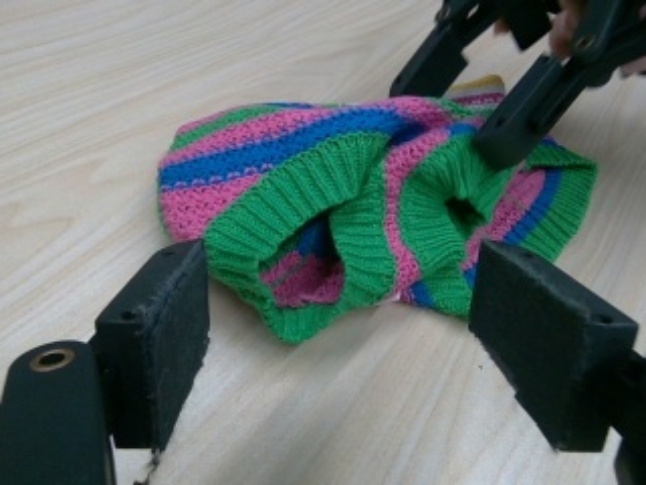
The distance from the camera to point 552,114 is 16.5 cm.
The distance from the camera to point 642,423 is 6.2 cm.
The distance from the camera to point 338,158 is 15.5 cm.
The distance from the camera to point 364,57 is 30.2 cm.
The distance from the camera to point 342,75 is 28.2 cm.
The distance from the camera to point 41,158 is 19.3 cm.
